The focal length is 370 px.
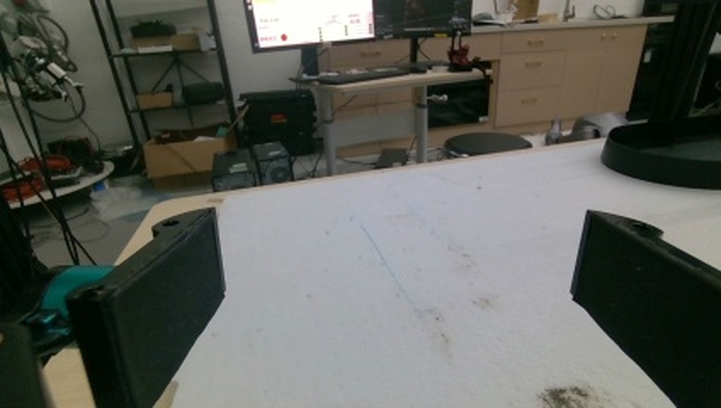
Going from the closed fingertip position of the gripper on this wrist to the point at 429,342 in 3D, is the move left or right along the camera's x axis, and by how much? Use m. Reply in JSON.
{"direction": "right", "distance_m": 0.029}

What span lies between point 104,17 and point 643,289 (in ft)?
11.196

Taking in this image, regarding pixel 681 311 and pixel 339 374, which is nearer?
pixel 681 311

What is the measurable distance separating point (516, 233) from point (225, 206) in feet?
1.001

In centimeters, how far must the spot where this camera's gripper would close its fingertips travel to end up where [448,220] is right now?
24.4

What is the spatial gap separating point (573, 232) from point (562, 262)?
0.055 meters

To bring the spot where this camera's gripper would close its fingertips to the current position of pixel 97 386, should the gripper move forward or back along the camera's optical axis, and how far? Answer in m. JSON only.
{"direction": "back", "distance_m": 0.056}

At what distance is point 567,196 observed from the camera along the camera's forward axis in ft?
1.247

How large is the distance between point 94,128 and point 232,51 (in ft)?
3.874

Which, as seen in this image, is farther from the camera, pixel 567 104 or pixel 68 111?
pixel 567 104

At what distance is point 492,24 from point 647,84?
5.049ft

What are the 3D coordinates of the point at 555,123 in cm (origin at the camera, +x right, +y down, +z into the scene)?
(143.0, -59.6, 270.2)

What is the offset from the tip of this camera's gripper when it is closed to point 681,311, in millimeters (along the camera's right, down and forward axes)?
(47, 12, -49)

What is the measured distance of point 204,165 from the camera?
7.783 ft

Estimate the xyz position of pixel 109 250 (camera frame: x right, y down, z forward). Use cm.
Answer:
(-117.8, 21.9, 171.8)

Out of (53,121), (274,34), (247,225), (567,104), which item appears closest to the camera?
(247,225)

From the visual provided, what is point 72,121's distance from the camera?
2.669 m

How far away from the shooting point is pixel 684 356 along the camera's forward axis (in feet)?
0.212

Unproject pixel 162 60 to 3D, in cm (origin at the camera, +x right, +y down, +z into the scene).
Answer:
(-151.5, -109.9, 280.0)

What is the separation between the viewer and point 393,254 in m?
0.299

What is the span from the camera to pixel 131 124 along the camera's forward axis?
8.555ft

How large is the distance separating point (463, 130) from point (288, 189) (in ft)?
8.967

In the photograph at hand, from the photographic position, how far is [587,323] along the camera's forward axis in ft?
0.701

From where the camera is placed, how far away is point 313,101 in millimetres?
2589

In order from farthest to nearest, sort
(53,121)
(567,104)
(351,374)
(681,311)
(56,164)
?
(567,104) → (53,121) → (56,164) → (351,374) → (681,311)

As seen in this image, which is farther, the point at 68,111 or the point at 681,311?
the point at 68,111

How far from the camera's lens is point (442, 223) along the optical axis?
1.123 feet
